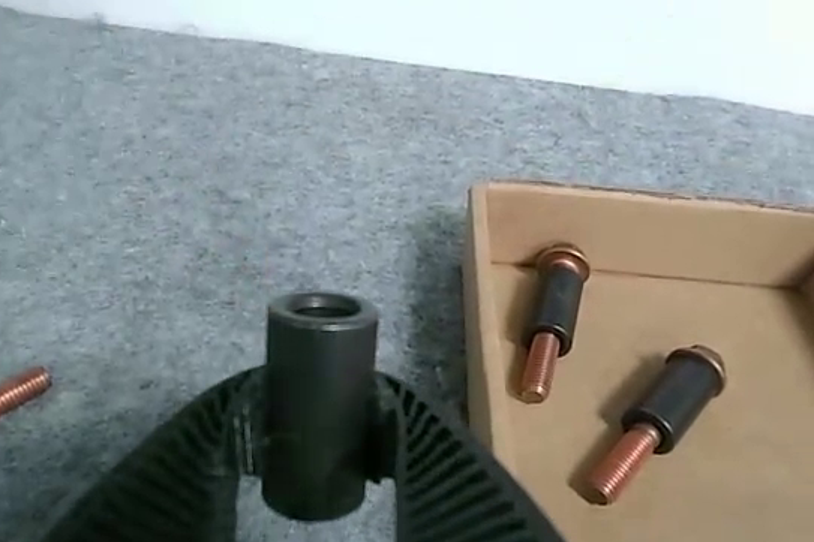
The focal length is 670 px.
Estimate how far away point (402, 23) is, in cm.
41.5
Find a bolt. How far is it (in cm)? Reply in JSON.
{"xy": [562, 264], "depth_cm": 26.7}
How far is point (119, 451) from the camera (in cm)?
21.4
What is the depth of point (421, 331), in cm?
25.9
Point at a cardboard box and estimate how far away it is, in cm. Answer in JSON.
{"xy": [712, 530], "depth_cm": 20.2}
